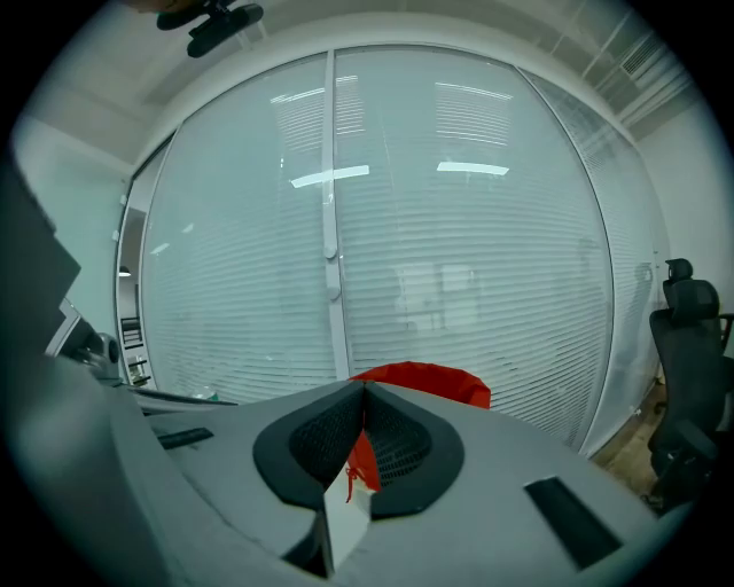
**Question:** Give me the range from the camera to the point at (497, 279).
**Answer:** 38.5 cm

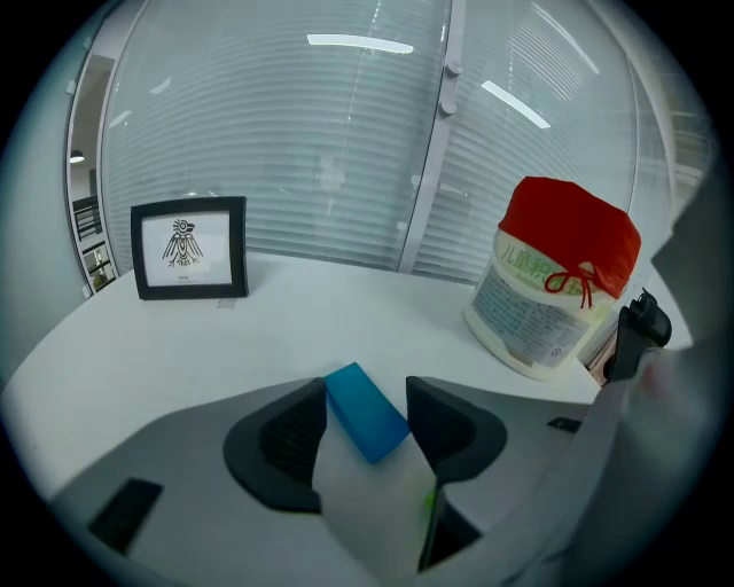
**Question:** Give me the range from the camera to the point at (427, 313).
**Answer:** 22.5 cm

